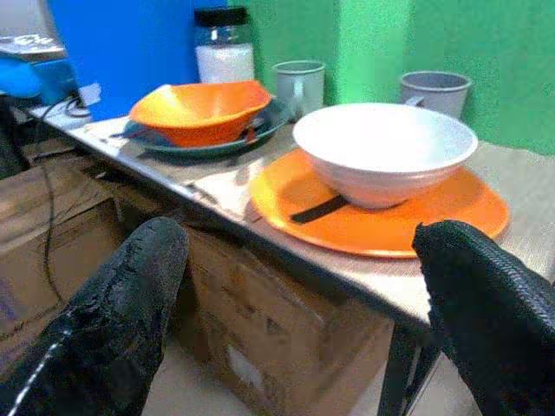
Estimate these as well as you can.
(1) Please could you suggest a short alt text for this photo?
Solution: Robot gripper facing tableware on a table
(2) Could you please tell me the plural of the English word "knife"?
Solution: Knives
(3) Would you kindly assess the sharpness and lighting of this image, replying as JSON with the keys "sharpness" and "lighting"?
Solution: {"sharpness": "somewhat blurry", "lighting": "bright on the tabletop, dimmer underneath"}
(4) The point at <319, 209> — depth (centimeters)? Number only.
Solution: 33.7
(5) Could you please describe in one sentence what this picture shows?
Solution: Two dark gripper fingers reach toward a table set with bowls, plates, grey mugs and a dark-lidded jar, with blue and green panels behind and cardboard boxes below.
